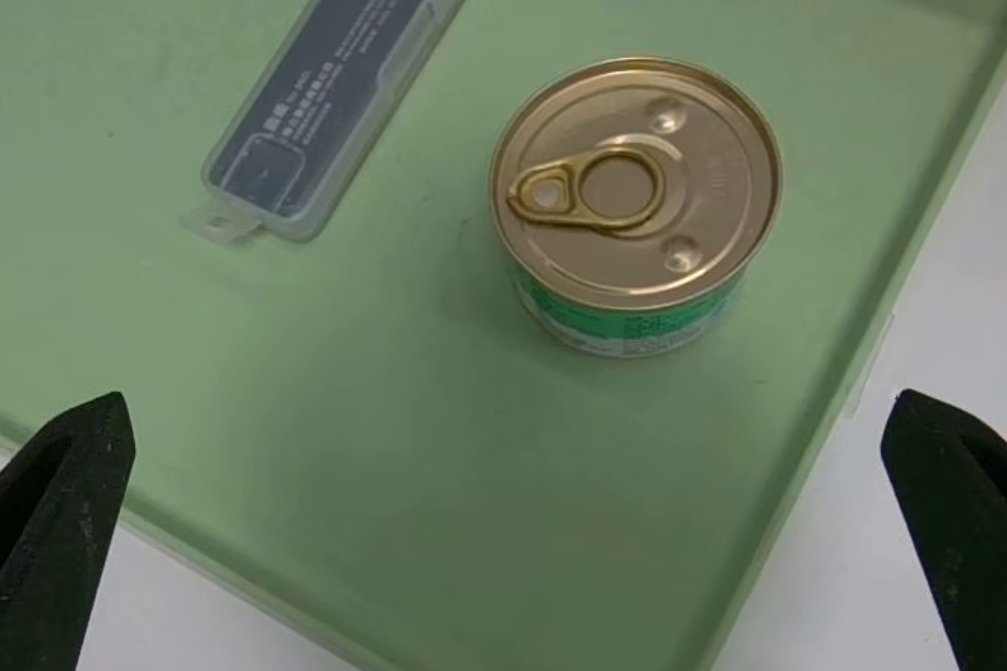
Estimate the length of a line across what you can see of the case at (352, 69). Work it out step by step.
True size ≈ 3.5 cm
Edge pixels: (295, 34), (400, 98)
Size in the image = √((400 - 295)² + (98 - 34)²) = 123 px
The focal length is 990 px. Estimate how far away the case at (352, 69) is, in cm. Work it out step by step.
Distance from the camera = focal length × true size / size in the image = 990 × 3.5 / 123 = 28.2 cm
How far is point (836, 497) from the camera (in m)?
0.239
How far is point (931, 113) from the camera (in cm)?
25.9
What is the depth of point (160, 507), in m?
0.266
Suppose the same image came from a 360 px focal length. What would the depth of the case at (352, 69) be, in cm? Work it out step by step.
Distance from the camera = focal length × true size / size in the image = 360 × 3.5 / 123 = 10.2 cm
